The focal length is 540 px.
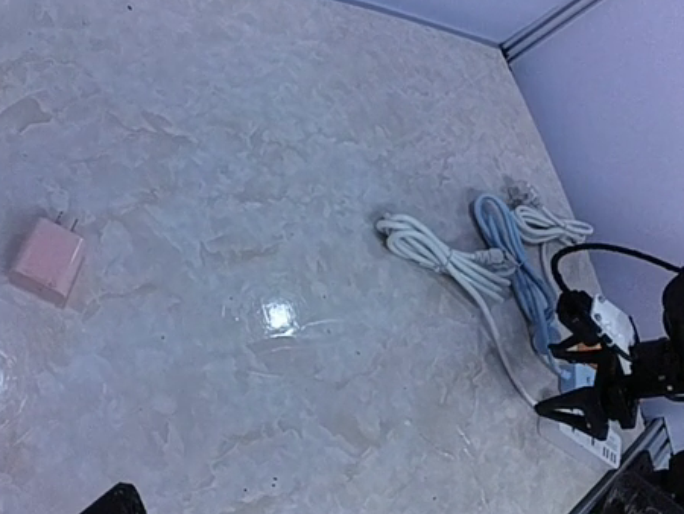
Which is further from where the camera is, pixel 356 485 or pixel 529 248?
pixel 529 248

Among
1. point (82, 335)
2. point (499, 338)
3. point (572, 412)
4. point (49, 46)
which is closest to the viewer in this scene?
point (82, 335)

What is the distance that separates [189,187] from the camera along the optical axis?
424mm

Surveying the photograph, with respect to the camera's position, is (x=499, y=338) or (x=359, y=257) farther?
(x=499, y=338)

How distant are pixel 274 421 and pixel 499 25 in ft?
2.588

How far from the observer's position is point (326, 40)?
1.961ft

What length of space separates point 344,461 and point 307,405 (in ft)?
0.185

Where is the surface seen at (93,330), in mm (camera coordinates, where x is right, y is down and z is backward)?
(-170, 51, -340)

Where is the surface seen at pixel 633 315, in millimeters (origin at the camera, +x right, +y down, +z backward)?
(495, 102, -821)

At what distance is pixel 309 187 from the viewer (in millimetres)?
502

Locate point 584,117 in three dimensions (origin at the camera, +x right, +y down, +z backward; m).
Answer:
(0.428, -0.247, -0.865)

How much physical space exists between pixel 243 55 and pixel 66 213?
0.831 feet

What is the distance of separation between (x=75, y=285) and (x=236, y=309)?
127 millimetres

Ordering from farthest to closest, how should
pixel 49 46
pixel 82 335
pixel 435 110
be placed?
pixel 435 110 → pixel 49 46 → pixel 82 335

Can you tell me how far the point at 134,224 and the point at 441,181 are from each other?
37.5 cm

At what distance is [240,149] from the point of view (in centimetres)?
46.9

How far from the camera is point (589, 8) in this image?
81.7cm

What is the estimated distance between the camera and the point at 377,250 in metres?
0.528

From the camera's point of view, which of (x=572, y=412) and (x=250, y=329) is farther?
(x=572, y=412)

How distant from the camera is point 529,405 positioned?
1.922 ft

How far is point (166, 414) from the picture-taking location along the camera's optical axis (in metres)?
0.350

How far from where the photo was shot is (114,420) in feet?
1.072

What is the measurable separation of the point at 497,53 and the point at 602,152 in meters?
0.254
